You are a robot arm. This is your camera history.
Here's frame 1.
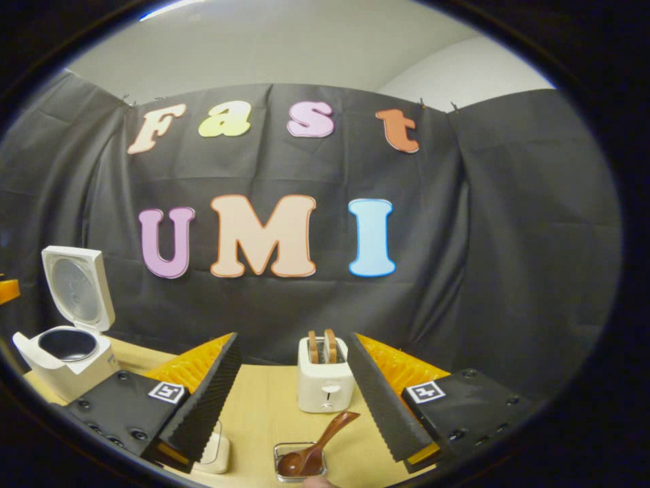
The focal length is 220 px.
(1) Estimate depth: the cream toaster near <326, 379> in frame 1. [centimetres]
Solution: Around 36.2 centimetres
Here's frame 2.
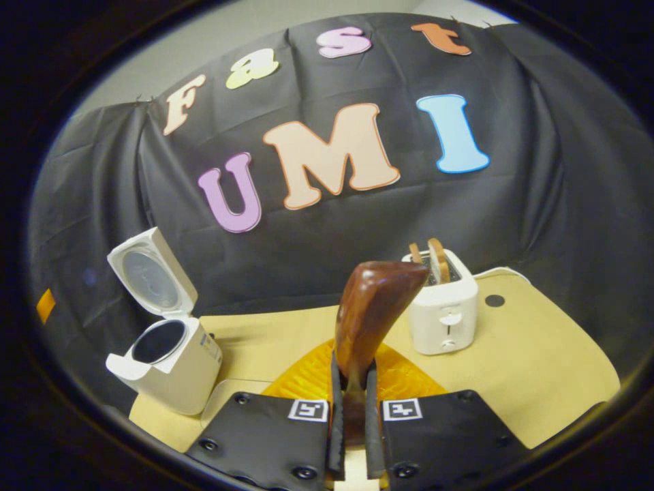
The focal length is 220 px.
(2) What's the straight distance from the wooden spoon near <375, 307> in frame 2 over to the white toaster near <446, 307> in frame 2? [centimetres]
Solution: Around 30.5 centimetres
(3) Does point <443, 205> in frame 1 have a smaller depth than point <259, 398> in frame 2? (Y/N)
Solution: N
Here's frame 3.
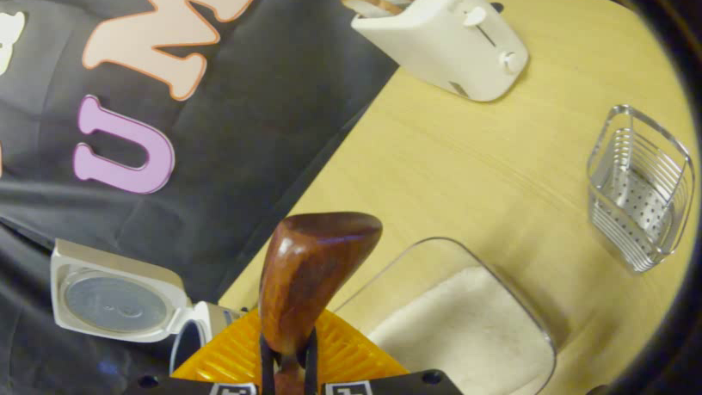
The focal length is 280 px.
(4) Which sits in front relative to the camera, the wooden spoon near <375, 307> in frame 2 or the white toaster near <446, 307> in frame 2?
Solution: The wooden spoon
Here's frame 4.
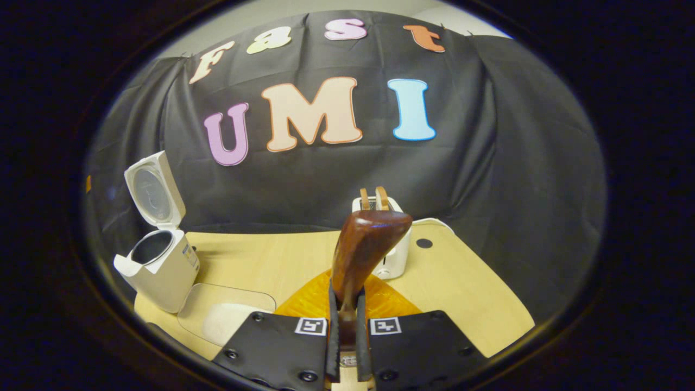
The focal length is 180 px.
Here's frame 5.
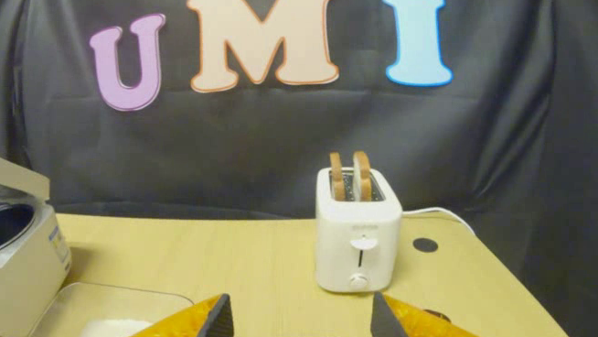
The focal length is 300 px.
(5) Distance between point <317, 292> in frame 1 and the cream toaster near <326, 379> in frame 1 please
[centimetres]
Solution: Around 41.8 centimetres
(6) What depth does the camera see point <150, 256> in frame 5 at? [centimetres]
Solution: Around 52.5 centimetres
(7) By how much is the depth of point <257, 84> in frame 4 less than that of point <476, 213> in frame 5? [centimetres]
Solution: 22.8 centimetres
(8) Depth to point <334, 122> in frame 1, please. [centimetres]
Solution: Around 87.3 centimetres
